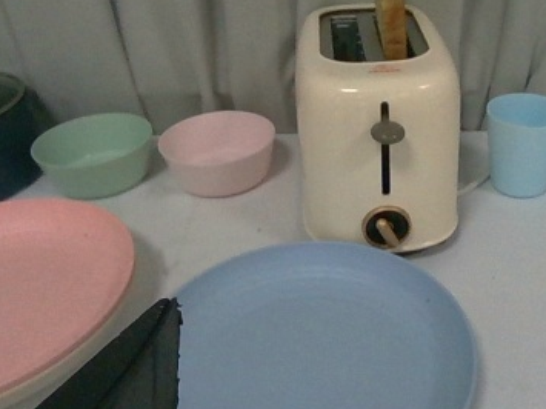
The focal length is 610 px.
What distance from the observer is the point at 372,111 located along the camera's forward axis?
1.431ft

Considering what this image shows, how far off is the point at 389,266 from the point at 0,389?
27.3cm

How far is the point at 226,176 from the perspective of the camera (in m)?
0.60

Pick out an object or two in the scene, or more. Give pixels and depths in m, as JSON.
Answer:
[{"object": "blue plate", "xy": [306, 375], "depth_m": 0.421}]

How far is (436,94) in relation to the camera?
1.427ft

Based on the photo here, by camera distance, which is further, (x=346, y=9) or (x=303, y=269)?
(x=346, y=9)

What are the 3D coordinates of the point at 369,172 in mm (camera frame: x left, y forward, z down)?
(-74, 461, -24)

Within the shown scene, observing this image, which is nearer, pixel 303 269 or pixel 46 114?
pixel 303 269

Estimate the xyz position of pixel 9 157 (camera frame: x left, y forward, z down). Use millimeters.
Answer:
(262, 651, -48)

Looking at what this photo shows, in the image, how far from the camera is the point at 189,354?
1.472 ft

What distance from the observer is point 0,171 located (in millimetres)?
647

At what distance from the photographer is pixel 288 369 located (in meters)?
0.43

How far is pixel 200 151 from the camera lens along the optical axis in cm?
68.6

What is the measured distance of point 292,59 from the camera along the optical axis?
25.73 inches

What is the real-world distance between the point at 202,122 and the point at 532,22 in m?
0.37

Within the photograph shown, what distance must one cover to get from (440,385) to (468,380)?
22 millimetres

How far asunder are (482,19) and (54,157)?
47.1 centimetres

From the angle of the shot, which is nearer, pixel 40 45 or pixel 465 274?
pixel 465 274
